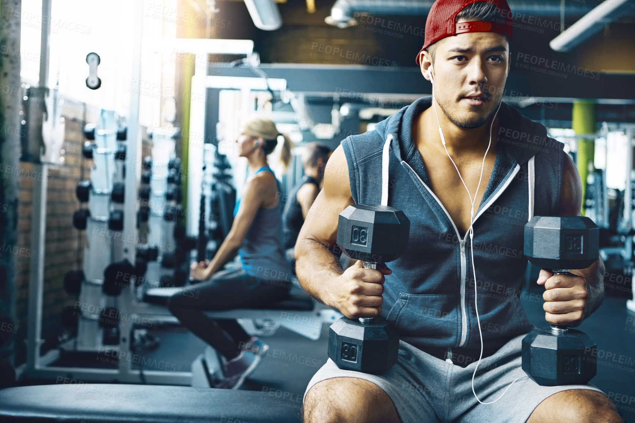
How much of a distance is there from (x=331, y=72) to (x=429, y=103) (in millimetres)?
5900

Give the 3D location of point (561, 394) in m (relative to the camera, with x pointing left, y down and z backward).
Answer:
(-0.49, 0.37, -1.06)

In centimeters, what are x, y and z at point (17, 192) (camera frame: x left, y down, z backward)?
(139, -9, -244)

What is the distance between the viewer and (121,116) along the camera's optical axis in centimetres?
351

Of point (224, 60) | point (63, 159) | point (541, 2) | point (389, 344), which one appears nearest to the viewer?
point (389, 344)

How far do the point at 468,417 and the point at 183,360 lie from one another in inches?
99.9

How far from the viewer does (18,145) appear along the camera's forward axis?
2.43 m

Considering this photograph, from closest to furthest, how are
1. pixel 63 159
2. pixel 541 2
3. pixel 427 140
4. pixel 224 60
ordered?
1. pixel 427 140
2. pixel 63 159
3. pixel 541 2
4. pixel 224 60

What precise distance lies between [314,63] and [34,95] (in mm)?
5856

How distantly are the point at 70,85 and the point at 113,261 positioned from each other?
4.55ft

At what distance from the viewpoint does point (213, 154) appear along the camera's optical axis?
14.8 ft

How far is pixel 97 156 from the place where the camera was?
3.11 metres

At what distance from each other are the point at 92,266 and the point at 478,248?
2.51 meters

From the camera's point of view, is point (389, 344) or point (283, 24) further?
point (283, 24)

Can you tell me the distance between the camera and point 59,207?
337 centimetres

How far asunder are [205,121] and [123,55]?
0.92 m

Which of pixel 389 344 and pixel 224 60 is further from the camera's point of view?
pixel 224 60

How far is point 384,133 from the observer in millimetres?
1355

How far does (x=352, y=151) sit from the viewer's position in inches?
51.7

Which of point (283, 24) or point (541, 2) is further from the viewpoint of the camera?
point (283, 24)

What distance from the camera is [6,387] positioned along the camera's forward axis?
2.14 metres

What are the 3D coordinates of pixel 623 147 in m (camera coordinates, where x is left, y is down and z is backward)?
(-6.17, -1.29, -10.61)

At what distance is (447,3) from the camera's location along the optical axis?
48.8 inches
